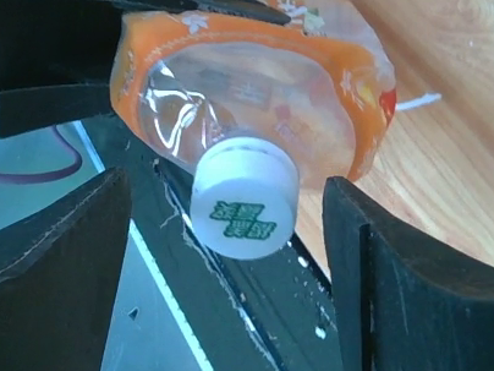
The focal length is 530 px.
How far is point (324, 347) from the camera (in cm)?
31.6
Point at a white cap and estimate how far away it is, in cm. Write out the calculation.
Pixel: (245, 175)
Edges: (239, 259), (249, 138)
Span in pixels = sqrt((249 - 239)^2 + (259 - 138)^2) = 121 px
Actual span ≈ 3.5 cm
Distance from the camera = focal length * actual span / span in pixels = 530 * 3.5 / 121 = 15.3 cm
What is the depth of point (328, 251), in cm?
13.1
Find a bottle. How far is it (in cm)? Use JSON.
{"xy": [256, 101], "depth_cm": 17.5}
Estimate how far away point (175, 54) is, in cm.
17.8
